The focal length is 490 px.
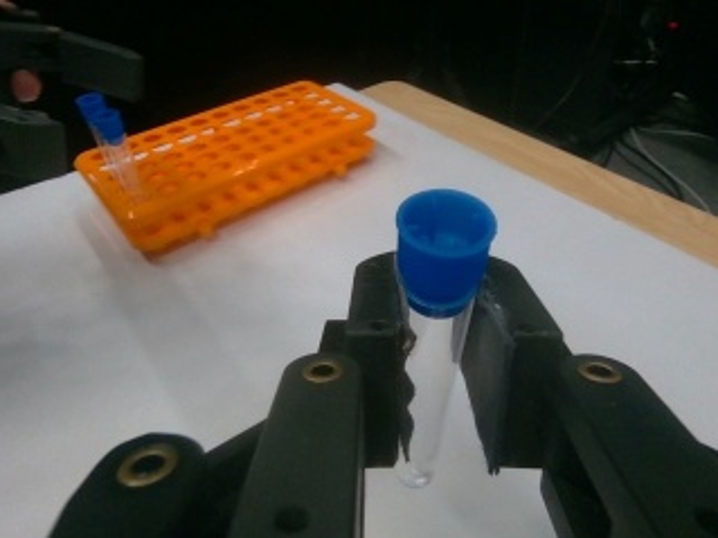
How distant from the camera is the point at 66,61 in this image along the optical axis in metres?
0.26

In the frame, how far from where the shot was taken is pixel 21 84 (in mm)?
252

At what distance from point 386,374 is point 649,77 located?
1.98 meters

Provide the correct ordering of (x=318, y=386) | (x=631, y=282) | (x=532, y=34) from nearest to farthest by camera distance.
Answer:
(x=318, y=386) → (x=631, y=282) → (x=532, y=34)

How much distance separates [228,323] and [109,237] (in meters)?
0.16

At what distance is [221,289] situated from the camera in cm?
36.3

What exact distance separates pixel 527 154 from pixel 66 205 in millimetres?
455

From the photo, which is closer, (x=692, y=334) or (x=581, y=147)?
(x=692, y=334)

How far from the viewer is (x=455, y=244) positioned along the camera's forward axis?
0.07m

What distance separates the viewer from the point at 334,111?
1.554ft

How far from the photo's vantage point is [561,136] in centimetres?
154.9

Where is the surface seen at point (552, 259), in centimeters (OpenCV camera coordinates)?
(14.7, -0.7, 36.3)

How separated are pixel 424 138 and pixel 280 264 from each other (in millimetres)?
231

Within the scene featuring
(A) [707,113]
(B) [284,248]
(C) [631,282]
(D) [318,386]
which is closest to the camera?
(D) [318,386]

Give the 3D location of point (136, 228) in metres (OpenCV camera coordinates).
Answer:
(-0.168, -0.031, 0.379)

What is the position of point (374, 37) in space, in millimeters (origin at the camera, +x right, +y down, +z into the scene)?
(48, -686, 1442)

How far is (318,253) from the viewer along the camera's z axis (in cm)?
38.7

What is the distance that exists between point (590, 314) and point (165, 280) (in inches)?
12.05

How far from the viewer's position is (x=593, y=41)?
1315mm

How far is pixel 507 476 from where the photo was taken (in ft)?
0.81

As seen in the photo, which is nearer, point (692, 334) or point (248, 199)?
point (692, 334)
